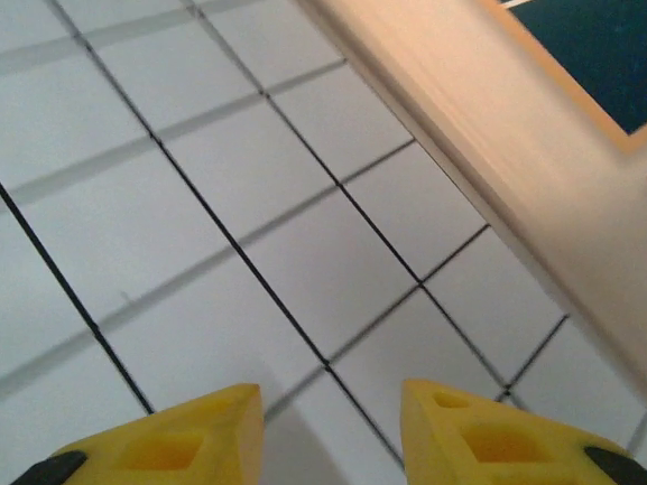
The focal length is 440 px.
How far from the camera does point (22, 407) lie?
0.743ft

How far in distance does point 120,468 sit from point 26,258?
0.244 m

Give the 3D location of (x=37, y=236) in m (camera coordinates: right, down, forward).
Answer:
(-0.172, -0.003, 0.263)

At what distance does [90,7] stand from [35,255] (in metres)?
0.212

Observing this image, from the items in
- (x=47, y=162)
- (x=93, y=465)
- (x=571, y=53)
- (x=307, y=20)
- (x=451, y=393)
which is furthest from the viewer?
(x=307, y=20)

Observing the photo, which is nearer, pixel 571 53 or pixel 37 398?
pixel 37 398

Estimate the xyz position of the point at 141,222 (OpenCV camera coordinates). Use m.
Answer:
(-0.118, -0.013, 0.287)

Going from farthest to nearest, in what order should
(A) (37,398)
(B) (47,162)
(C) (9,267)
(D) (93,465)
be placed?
(B) (47,162)
(C) (9,267)
(A) (37,398)
(D) (93,465)

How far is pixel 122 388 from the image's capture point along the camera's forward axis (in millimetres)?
245

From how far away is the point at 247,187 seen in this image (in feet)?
1.061

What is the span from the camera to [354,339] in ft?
0.989

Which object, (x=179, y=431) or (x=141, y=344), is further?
(x=141, y=344)

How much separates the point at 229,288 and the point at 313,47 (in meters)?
0.246

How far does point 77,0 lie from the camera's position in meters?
0.343

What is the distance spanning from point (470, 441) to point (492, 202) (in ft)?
1.179

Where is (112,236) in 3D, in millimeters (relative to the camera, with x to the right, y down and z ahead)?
(-133, -4, 277)

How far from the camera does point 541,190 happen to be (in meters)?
0.371

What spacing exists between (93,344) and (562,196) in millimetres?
356

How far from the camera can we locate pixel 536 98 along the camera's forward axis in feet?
1.111

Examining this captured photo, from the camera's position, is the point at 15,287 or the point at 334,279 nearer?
the point at 15,287

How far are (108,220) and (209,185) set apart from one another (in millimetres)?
70

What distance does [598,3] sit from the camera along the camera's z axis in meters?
0.286

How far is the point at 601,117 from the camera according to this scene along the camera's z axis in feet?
1.032
